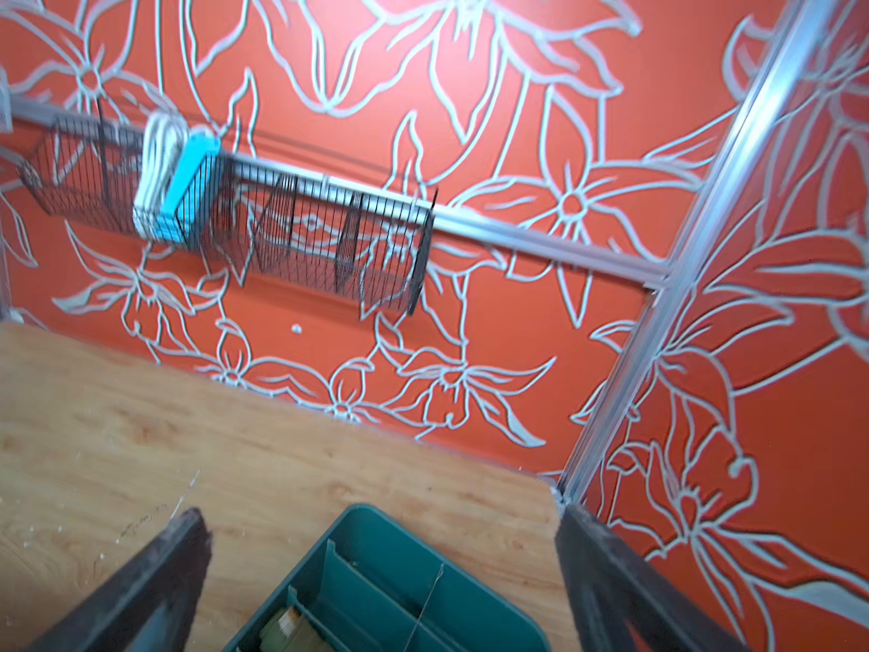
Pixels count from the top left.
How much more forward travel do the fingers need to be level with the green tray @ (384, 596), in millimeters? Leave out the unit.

144

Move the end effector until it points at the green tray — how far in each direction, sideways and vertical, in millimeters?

2 to the right, 308 down

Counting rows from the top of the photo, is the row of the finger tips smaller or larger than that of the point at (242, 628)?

smaller

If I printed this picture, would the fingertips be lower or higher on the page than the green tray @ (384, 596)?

higher

